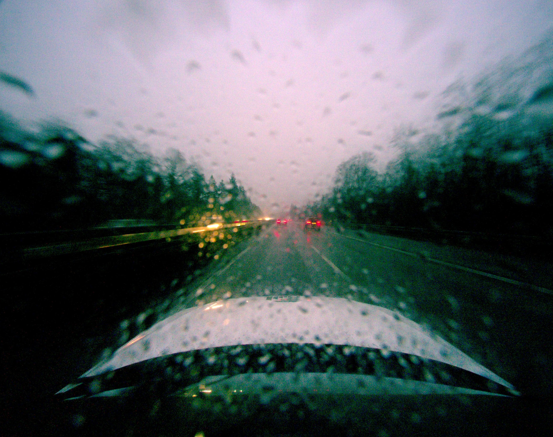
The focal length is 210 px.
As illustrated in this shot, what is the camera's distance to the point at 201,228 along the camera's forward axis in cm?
1051

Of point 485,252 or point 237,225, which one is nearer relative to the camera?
point 485,252

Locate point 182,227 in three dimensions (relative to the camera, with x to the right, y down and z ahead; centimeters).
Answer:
(-378, 40, 797)

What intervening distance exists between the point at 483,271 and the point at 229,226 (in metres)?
14.0

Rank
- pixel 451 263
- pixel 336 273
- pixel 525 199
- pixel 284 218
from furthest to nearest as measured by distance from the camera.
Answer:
pixel 284 218 > pixel 525 199 > pixel 451 263 > pixel 336 273

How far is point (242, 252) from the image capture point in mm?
9595

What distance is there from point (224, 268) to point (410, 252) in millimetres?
7826

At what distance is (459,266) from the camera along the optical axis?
635 cm

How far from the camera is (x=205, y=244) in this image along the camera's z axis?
35.0 ft

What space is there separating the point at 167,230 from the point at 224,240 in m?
4.60

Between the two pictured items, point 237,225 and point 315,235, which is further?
point 315,235

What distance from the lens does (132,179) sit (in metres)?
43.3

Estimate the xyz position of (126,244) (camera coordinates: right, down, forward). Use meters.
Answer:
(-4.39, 0.76, 5.91)

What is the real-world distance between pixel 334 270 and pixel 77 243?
237 inches

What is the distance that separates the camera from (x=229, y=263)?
7.23m

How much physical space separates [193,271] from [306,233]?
19.1m

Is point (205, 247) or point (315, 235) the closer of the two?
point (205, 247)

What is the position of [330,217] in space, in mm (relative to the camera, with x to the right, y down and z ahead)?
(10288, 153, 42442)

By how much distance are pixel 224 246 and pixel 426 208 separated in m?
29.6

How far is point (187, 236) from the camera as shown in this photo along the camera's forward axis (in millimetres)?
9159

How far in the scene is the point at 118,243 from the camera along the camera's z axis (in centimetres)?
559

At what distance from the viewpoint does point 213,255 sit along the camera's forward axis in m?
8.46

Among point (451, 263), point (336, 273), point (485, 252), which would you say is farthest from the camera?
point (485, 252)
